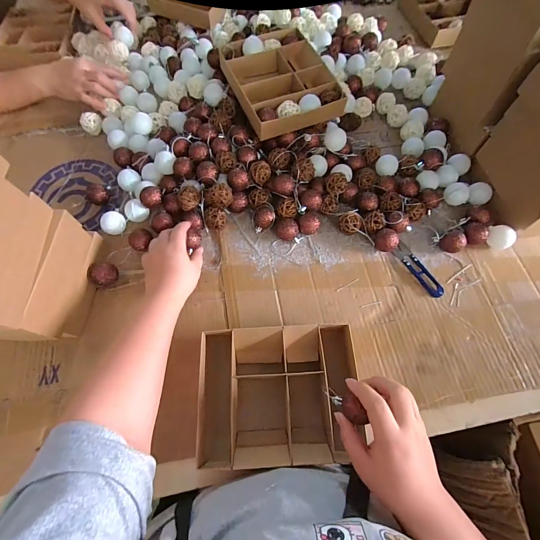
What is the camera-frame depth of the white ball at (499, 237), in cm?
49.9
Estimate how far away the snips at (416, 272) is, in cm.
49.4
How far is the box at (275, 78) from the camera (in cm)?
55.3
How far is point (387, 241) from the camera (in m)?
0.48
